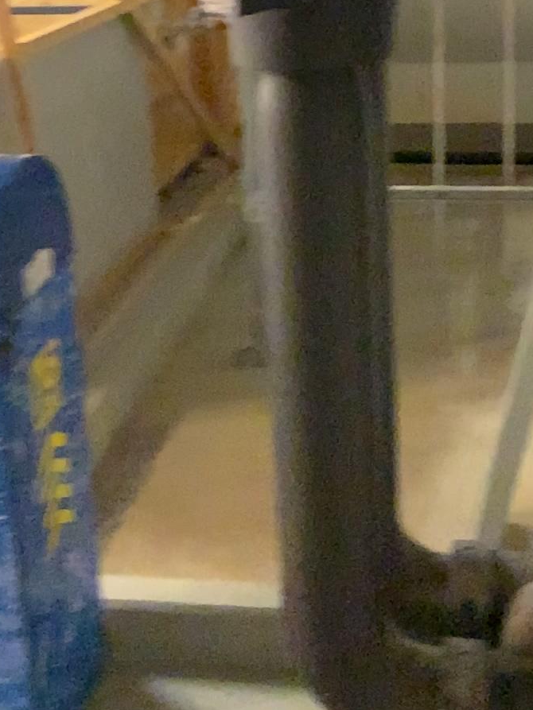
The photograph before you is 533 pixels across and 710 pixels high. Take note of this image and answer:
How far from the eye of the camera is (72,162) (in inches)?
169

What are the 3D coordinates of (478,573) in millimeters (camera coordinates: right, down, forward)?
(354, 361, 2173)

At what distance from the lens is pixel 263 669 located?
2567 millimetres

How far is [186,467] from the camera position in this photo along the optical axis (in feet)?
11.0

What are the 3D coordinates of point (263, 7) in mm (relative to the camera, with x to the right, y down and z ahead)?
(-4, -405, 1453)

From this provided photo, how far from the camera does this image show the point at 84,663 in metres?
2.52

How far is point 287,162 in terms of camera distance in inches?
63.1

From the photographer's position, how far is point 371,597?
188cm

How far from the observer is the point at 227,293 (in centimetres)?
446

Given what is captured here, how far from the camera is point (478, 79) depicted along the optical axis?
3.58 meters

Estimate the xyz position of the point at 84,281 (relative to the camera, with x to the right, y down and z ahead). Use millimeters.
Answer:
(-619, -251, 4373)

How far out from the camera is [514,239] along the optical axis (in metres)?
3.88

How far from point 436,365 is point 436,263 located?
39 centimetres
